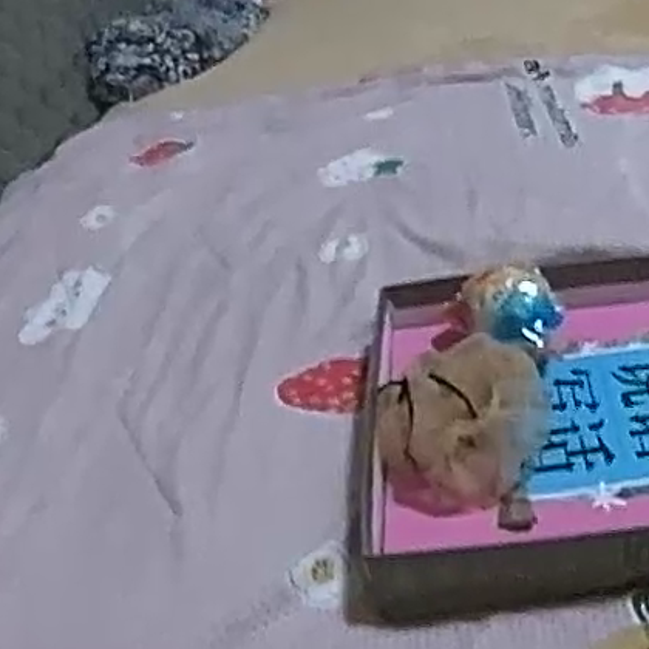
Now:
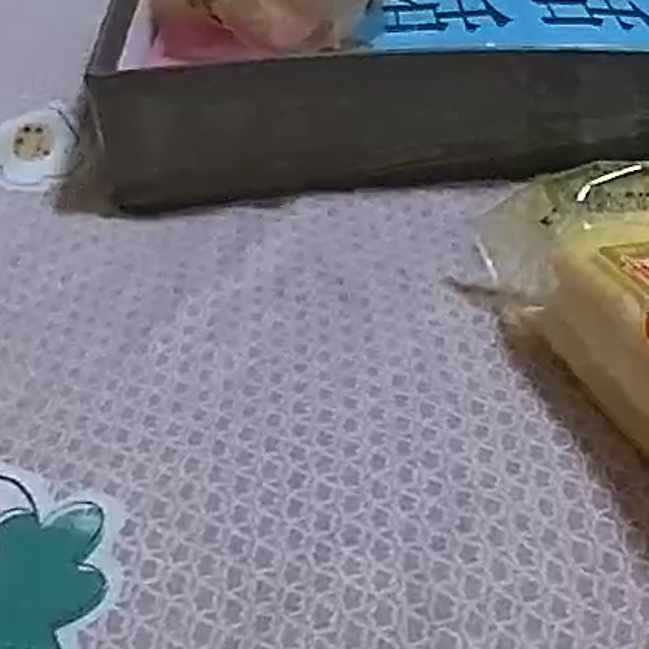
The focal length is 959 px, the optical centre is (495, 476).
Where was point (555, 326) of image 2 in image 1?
out of view
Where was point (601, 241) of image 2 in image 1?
out of view
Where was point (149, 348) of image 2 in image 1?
out of view
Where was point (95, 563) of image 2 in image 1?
out of view
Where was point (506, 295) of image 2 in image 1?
out of view
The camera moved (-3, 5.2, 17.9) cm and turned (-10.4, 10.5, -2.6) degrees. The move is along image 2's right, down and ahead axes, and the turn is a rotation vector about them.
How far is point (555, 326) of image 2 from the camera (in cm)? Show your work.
In image 1: out of view, so can't triangulate
Depth by eye ≈ 17.5 cm
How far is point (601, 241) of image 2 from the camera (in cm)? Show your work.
In image 1: out of view, so can't triangulate
Depth by eye ≈ 16.9 cm
